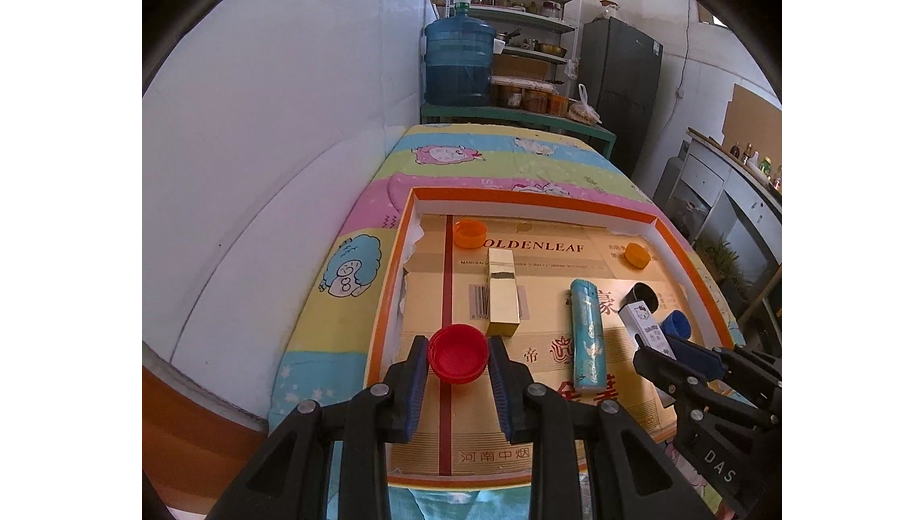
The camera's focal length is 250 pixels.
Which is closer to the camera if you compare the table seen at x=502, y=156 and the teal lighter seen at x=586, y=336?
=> The teal lighter.
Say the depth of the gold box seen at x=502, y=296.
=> 0.150 meters.
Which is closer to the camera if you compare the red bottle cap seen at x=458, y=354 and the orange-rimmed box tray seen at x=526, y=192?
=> The red bottle cap.
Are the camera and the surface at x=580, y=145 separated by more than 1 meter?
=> Nope.
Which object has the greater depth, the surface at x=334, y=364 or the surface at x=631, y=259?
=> The surface at x=631, y=259.
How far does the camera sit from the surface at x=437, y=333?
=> 0.120 meters.
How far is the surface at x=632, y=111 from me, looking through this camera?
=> 1.253 meters.
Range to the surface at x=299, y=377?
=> 0.127 meters.
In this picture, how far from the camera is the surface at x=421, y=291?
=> 0.172 meters.
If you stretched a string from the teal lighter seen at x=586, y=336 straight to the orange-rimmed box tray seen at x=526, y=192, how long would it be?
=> 0.150 meters.
